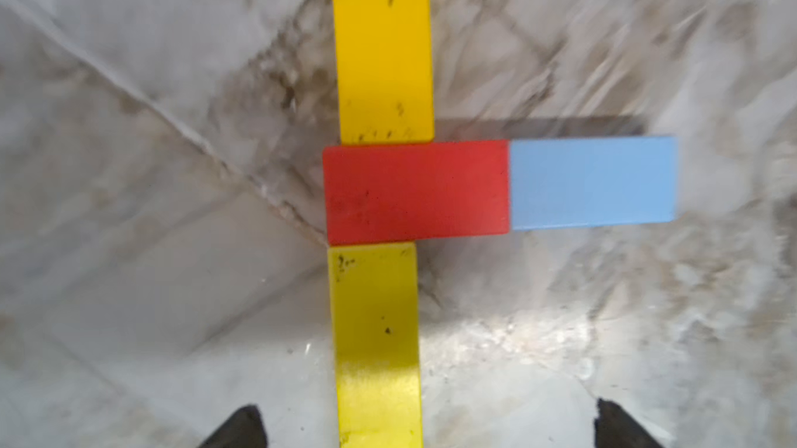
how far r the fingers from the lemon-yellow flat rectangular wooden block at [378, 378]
The lemon-yellow flat rectangular wooden block at [378, 378] is 45 mm away.
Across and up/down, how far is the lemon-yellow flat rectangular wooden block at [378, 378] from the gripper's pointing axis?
In the gripper's own frame, pointing the fingers straight at the lemon-yellow flat rectangular wooden block at [378, 378] calls for a shift of 17 mm left and 25 mm down.
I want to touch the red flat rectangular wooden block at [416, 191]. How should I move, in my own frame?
Roughly 4 mm left, 32 mm up and 56 mm forward.
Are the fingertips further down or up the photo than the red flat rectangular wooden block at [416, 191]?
The fingertips are further down in the photo.
